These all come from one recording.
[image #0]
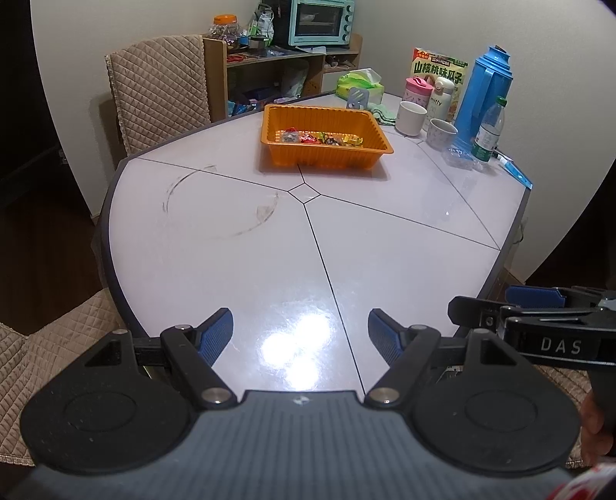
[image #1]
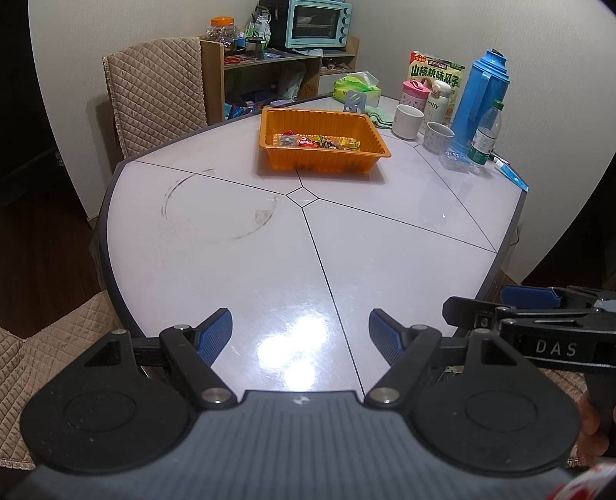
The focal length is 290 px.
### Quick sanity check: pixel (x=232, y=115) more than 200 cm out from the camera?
nope

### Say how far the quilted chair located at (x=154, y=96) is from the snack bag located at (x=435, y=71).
111.7 cm

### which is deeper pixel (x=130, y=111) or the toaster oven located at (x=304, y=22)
the toaster oven located at (x=304, y=22)

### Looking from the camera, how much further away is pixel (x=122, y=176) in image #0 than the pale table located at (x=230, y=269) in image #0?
13.0 cm

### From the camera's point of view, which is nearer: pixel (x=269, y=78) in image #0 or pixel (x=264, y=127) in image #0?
pixel (x=264, y=127) in image #0

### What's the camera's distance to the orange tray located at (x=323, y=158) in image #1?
57.9 cm

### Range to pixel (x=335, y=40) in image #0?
134.7 cm

